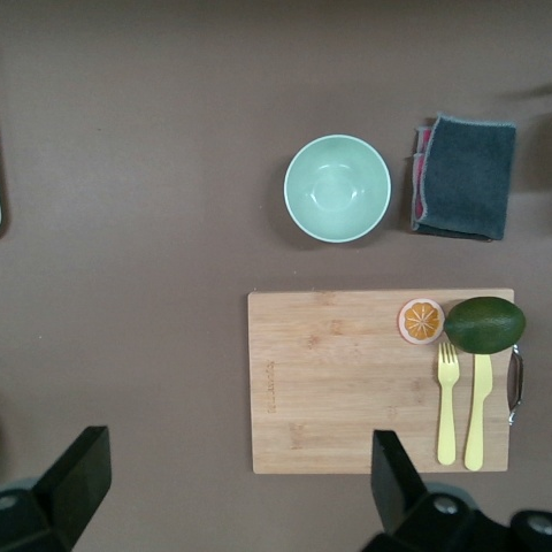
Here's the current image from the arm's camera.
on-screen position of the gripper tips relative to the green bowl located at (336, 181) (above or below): Below.
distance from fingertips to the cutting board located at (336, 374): 413 millimeters.
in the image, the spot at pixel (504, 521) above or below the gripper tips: Below.
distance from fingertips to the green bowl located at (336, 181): 423 millimeters.
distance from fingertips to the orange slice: 428 millimeters.
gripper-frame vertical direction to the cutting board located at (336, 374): Down.
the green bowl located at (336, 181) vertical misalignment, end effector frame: Up: 133 millimeters.
